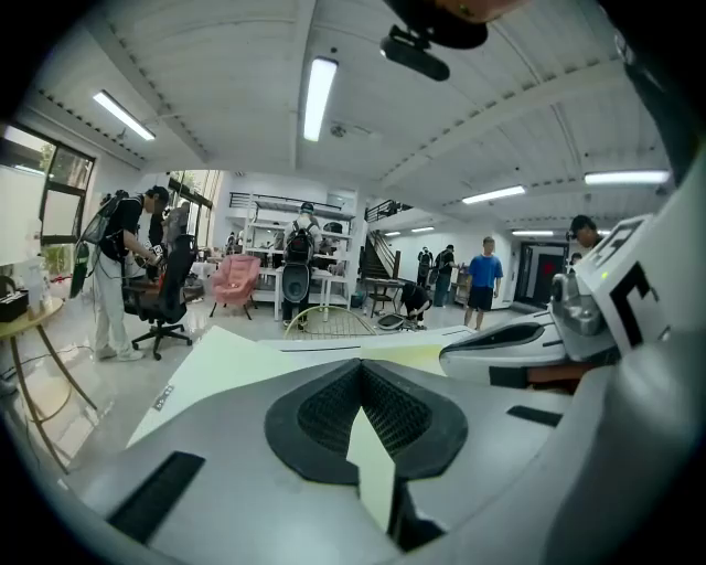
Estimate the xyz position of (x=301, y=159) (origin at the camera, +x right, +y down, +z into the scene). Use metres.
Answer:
(-1.062, -2.337, 2.723)

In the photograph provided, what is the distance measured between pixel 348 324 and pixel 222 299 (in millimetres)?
1863

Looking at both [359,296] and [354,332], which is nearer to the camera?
[354,332]

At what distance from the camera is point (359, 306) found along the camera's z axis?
343.3 cm

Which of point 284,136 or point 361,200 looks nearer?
point 284,136

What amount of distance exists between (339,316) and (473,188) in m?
3.687

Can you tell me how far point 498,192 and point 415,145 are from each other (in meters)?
1.527

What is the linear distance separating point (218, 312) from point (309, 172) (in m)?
3.048

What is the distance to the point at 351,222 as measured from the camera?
3.378 metres

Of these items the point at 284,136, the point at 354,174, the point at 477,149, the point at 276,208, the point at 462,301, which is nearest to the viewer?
the point at 477,149

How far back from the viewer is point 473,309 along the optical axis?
2.402m

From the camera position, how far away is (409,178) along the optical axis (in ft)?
10.000

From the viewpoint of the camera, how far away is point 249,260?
2.418 m

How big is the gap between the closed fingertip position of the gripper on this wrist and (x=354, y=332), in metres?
2.213

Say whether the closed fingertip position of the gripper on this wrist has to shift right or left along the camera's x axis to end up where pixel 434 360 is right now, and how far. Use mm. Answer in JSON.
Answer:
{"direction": "right", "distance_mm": 169}

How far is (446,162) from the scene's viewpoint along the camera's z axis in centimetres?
224.5

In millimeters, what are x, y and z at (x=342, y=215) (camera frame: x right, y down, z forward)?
(-266, -1214, 3010)

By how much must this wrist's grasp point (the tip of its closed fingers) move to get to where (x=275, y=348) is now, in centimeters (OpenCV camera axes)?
(-20.2, 10.9, 24.8)

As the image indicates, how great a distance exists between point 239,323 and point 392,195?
388.2cm

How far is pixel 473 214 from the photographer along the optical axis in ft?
13.285

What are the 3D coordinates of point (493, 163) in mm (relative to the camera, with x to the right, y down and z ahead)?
(2145, -1826, 1843)

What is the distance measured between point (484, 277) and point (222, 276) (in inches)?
157.55

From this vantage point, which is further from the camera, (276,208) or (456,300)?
(456,300)

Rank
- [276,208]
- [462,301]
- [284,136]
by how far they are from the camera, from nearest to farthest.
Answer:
1. [284,136]
2. [276,208]
3. [462,301]

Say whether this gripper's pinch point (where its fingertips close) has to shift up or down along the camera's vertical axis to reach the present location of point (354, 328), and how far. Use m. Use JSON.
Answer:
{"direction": "down", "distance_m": 0.648}

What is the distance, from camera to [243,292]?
2044 mm

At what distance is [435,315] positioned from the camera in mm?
3568
